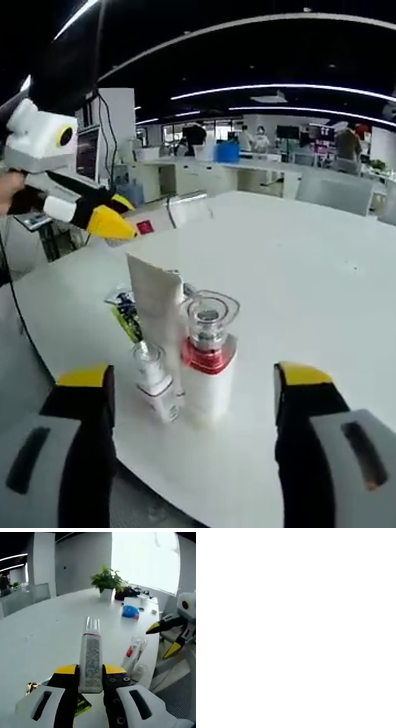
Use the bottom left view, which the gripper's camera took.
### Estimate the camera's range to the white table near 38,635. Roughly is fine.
Somewhere near 46 cm.

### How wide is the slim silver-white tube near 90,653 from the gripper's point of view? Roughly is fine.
Just about 3 cm.

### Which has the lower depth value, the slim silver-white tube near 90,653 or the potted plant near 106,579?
the slim silver-white tube

